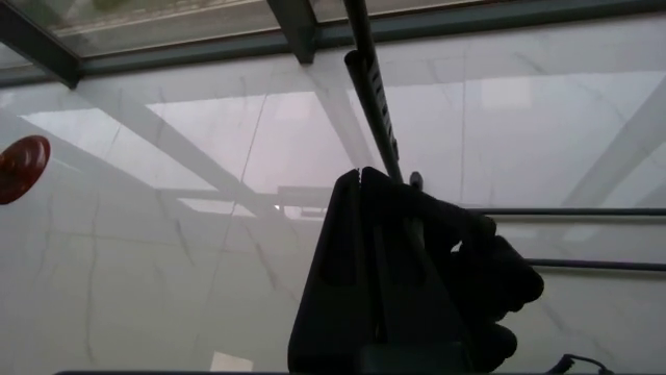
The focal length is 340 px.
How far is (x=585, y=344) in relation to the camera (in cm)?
80.4

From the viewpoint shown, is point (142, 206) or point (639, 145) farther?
point (142, 206)

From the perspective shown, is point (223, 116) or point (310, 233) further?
point (223, 116)

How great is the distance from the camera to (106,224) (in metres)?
1.39

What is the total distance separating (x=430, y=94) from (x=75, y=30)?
1.72 metres

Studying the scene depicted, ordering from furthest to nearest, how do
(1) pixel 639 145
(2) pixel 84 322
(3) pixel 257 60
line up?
(3) pixel 257 60 > (2) pixel 84 322 > (1) pixel 639 145

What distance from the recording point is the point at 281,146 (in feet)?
4.22

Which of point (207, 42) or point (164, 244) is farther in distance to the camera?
point (207, 42)

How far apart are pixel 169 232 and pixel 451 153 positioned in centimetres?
105.4

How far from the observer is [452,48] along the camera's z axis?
1.24m

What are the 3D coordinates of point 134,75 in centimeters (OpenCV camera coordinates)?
(-101.0, -58.4, 172.5)

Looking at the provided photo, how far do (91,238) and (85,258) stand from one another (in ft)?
0.29

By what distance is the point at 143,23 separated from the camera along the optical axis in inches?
59.84

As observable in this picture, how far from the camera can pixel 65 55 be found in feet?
5.92

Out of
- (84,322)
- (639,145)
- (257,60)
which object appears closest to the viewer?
(639,145)

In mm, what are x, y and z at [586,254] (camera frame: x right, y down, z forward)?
(664, 170, 875)

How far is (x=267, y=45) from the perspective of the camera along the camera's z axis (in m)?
1.45

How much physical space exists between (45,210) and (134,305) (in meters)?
0.76

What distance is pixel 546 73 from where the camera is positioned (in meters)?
1.10

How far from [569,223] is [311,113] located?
2.988 ft

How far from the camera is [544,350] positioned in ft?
2.69

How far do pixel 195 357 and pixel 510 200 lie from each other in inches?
42.24

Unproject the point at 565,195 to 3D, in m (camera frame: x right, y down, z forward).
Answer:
(0.657, 0.017, 0.945)
